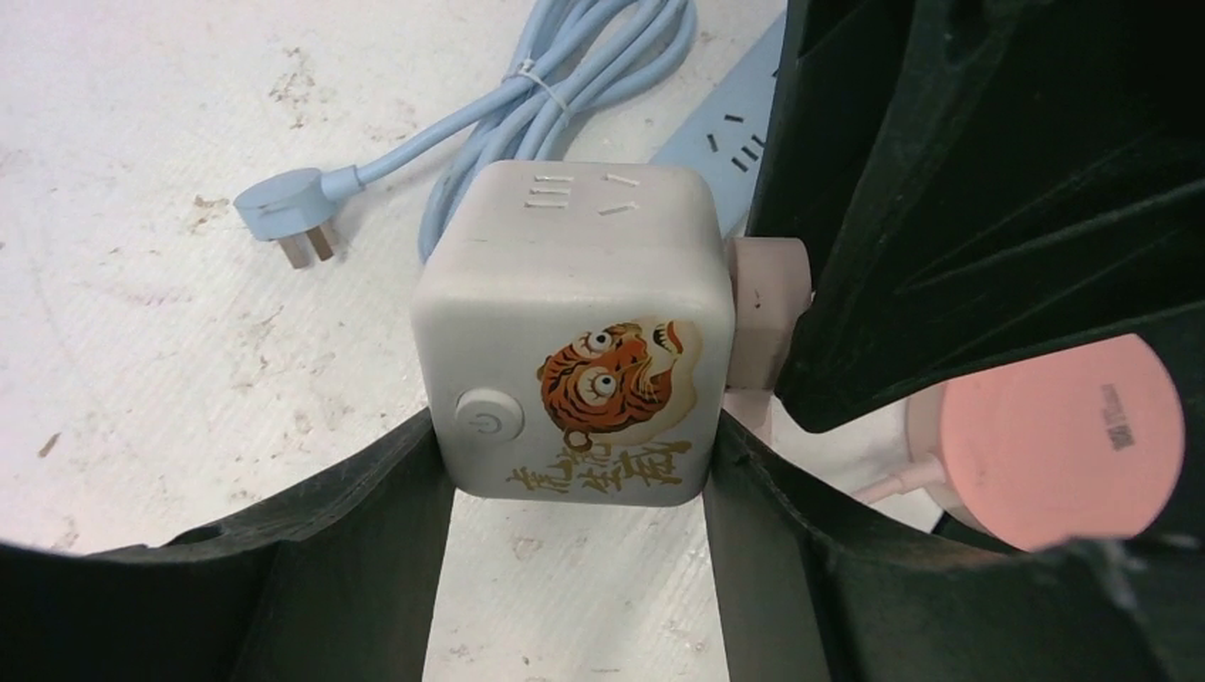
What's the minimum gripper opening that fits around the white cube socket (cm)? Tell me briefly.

Roughly 5.4 centimetres.

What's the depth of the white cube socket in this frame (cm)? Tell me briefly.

The depth is 10.1 centimetres.

